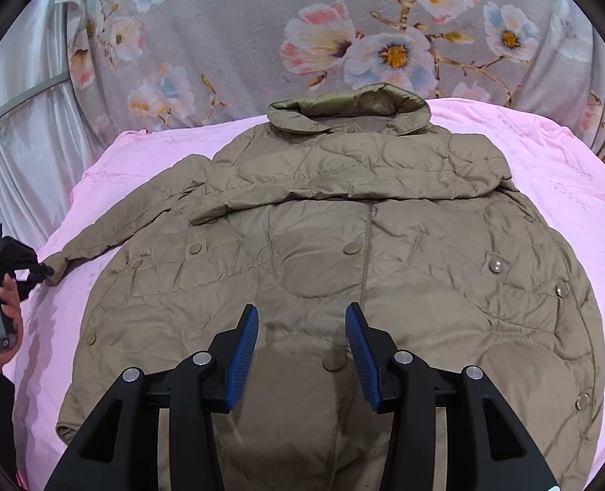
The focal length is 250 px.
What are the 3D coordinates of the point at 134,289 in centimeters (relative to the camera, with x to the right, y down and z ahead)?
(-16.1, 4.2, 19.6)

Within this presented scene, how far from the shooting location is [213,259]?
209 mm

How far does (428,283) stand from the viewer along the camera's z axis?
0.503 ft

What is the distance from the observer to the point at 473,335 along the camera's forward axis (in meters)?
0.121

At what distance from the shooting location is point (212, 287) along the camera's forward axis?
18.5cm

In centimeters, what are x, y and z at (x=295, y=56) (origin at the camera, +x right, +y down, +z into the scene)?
(-1.5, -43.2, 44.2)

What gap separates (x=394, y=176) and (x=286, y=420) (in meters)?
0.249

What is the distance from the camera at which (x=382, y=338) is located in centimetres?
8.9

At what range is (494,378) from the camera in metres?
0.095

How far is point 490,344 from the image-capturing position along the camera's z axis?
11.2 cm

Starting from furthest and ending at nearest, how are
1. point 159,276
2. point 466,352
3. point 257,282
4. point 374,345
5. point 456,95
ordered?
point 456,95, point 159,276, point 257,282, point 466,352, point 374,345

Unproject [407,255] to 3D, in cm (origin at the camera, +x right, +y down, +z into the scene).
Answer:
(7.8, 0.7, 17.2)

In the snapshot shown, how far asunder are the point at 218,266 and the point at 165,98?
0.660 metres

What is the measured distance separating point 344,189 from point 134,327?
0.229 meters

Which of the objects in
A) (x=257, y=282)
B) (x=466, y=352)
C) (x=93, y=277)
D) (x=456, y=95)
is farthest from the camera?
(x=456, y=95)

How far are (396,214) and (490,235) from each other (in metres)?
0.090

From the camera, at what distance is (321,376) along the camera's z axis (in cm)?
11.9

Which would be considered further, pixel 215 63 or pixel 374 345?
pixel 215 63

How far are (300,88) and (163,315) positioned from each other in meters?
0.566

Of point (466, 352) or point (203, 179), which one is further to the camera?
point (203, 179)

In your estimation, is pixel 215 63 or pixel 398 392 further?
pixel 215 63

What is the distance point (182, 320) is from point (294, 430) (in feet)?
0.383

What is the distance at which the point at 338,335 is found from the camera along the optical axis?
136 mm
